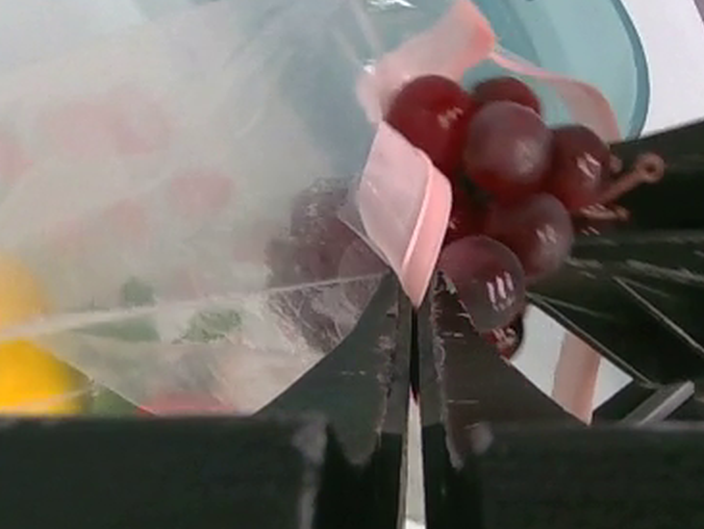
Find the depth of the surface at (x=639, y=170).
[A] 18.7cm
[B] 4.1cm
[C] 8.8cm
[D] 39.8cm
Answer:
[A]
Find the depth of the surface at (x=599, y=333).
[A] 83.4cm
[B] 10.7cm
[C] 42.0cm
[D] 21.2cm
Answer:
[D]
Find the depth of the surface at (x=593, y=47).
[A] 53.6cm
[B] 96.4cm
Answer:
[A]
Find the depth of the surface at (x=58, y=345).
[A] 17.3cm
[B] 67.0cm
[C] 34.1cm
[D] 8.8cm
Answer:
[C]
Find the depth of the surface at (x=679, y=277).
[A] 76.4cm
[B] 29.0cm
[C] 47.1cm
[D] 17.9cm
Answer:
[D]
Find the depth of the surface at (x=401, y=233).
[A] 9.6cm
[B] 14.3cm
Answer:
[B]
